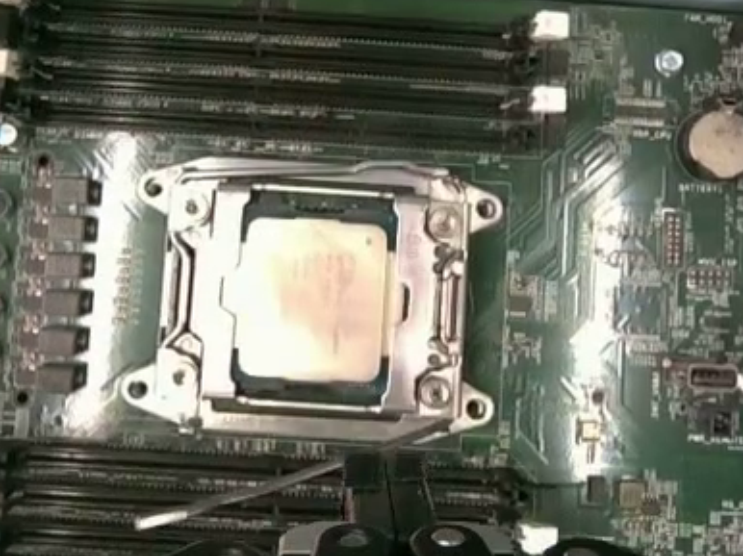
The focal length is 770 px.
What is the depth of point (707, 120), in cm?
21.5
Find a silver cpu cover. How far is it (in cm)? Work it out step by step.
Position in the image: (312, 293)
Edge pixels: (162, 293), (464, 305)
Size in pixels = sqrt((464 - 162)**2 + (305 - 293)**2) = 302 px
Actual size ~ 8.3 cm
Distance = focal length * actual size / size in pixels = 770 * 8.3 / 302 = 21.2 cm
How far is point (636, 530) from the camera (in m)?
0.211
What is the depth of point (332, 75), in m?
0.219
